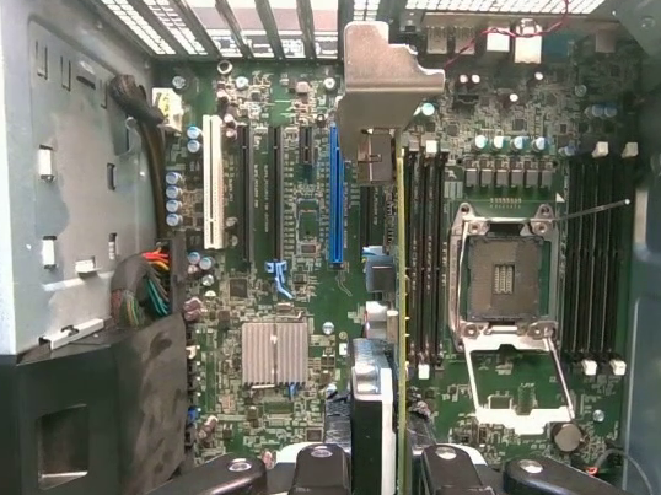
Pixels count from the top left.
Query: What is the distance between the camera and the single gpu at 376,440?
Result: 12.1 cm
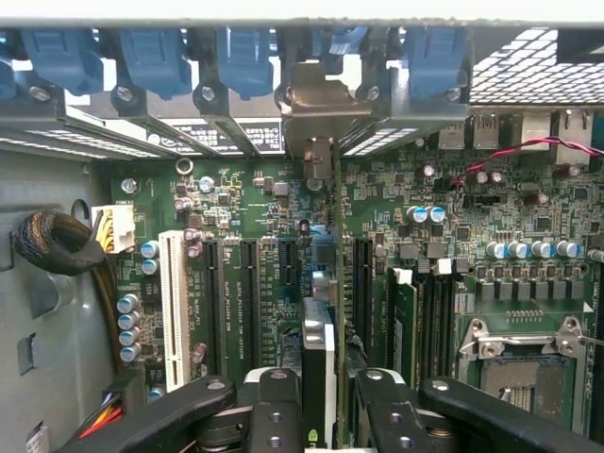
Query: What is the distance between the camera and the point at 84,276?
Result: 18.8 cm
